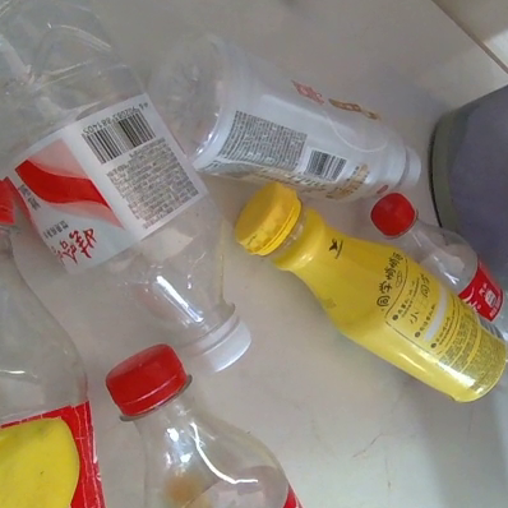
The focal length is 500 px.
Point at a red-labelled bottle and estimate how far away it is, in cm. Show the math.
Location: (224, 506)
Endpoints: (147, 505), (260, 443)
Span in the image = sqrt((260 - 147)^2 + (505 - 443)^2) = 129 px
Physical span: about 5.2 cm
Depth = focal length * physical span / span in the image = 500 * 5.2 / 129 = 20.2 cm
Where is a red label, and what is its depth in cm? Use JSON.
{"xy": [483, 295], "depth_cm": 39.1}
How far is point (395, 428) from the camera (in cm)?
37.3
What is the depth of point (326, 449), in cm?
31.9
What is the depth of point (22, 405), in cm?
15.1
